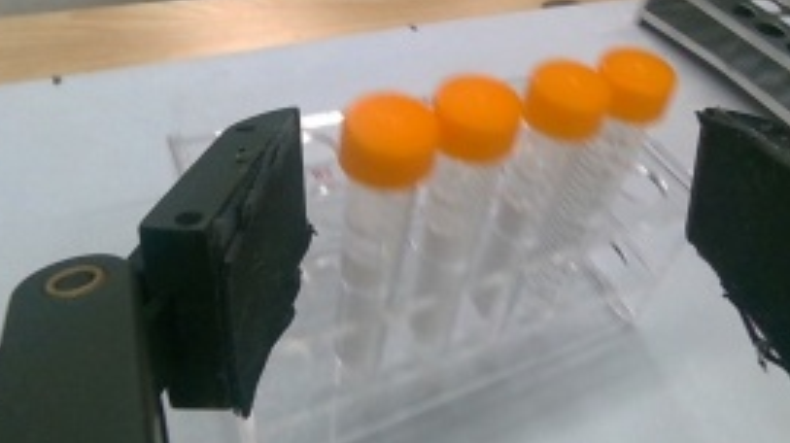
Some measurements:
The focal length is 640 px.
**More than 30 mm wide: is that true of the orange cap at x=389, y=135?
A: No B: Yes**
A

**At what distance from the camera does the orange cap at x=389, y=135 appear?
A: 130 mm B: 76 mm**
A

